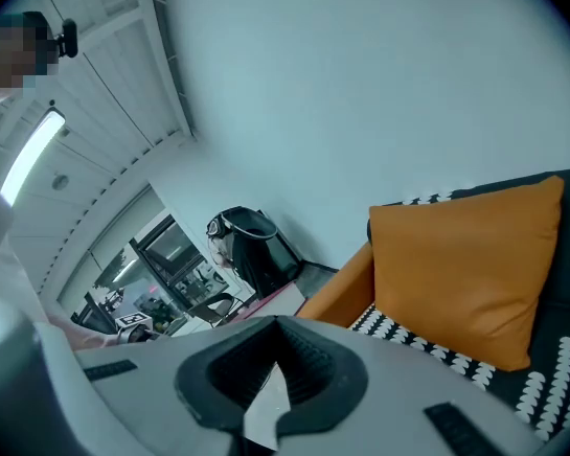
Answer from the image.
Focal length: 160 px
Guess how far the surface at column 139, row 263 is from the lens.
About 1.956 metres
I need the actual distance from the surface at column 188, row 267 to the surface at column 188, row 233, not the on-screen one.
About 0.573 metres
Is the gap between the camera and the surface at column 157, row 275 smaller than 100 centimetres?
No
